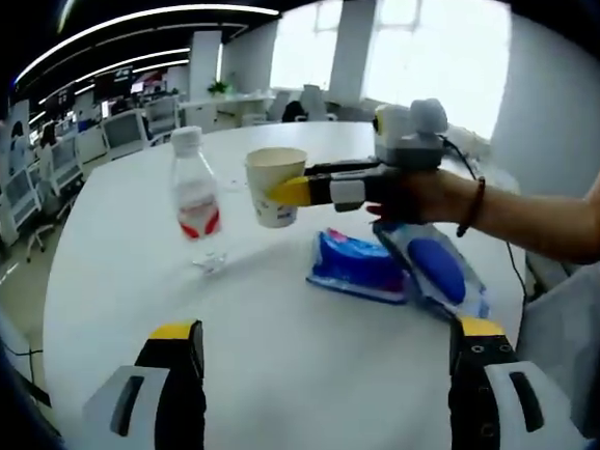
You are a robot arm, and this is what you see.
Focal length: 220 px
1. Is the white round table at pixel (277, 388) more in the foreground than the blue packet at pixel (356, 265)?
Yes.
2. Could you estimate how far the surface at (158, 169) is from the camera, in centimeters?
Roughly 54 centimeters.
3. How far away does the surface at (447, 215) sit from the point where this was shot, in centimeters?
Roughly 19 centimeters.
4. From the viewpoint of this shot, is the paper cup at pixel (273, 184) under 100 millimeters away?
No.
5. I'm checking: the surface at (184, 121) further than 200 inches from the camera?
No.
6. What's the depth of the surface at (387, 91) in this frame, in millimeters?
Roughly 2229 millimeters.
